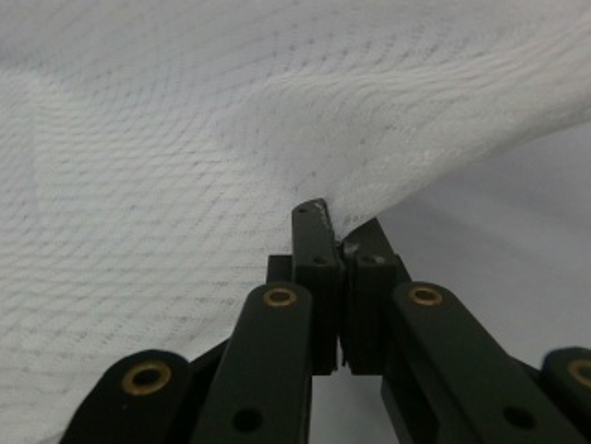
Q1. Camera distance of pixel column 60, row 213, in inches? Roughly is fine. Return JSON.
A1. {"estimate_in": 6}

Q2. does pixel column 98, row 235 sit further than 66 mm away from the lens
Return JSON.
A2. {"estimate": true}

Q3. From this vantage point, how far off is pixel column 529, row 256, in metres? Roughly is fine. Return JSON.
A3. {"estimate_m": 0.11}

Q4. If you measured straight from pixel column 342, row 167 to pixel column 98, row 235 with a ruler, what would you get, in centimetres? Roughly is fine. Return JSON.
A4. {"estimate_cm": 9}

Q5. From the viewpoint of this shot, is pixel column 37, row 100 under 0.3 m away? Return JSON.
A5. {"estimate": true}

